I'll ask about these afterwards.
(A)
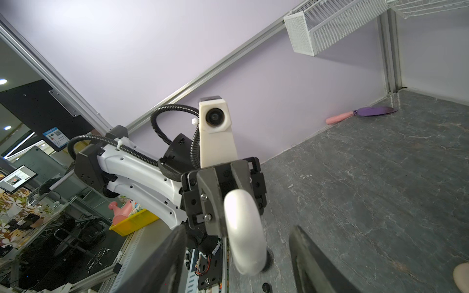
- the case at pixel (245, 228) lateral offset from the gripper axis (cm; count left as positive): -0.6
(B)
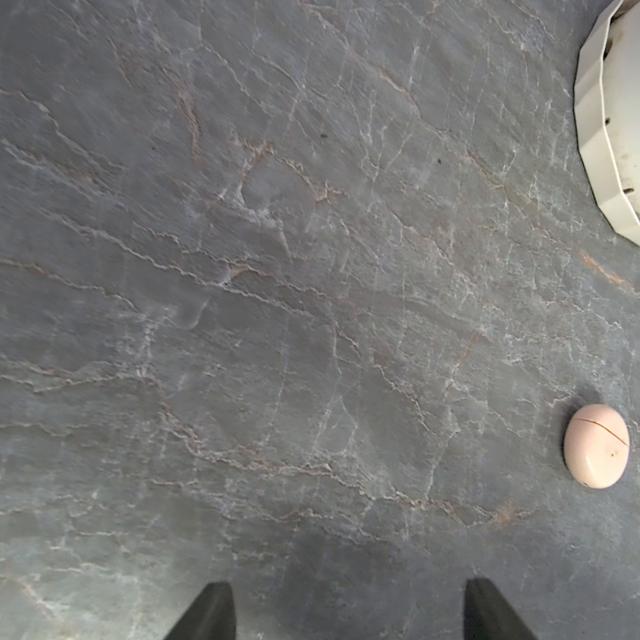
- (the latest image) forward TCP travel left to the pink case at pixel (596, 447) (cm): 14.6
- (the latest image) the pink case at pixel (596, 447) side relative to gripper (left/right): right
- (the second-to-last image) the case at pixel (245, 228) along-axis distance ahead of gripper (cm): 0.6
